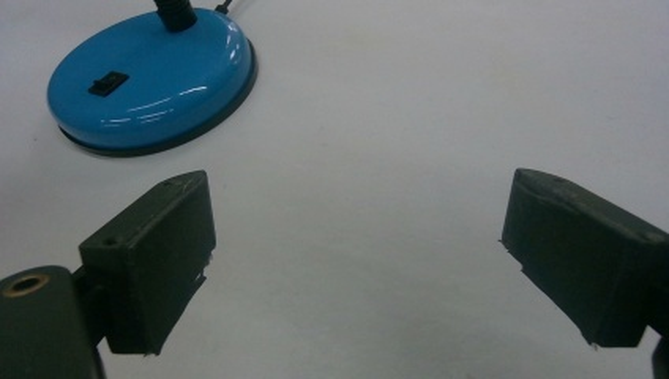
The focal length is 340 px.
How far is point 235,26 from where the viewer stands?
0.248 m

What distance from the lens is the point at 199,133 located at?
0.216 m

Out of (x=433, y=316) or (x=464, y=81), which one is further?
(x=464, y=81)

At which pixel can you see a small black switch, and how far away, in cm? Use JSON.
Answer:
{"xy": [106, 81], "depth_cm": 21.5}

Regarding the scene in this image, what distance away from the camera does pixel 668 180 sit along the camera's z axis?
16.6 centimetres

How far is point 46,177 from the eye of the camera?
0.210 meters

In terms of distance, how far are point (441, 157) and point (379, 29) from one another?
135mm

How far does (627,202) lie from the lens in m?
0.161

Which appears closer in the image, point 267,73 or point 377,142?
point 377,142

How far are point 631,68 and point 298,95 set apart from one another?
21.1 cm

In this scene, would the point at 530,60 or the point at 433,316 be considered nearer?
the point at 433,316

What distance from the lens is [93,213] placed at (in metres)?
0.190

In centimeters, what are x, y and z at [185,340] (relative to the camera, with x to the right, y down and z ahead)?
(-6.3, 6.4, 14.5)

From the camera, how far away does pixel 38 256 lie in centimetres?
17.8

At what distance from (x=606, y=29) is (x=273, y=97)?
0.780 ft

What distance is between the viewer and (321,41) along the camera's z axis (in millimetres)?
264

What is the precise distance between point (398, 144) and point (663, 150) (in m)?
0.135

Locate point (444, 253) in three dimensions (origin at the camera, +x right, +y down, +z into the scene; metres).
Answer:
(0.050, 0.029, 0.156)
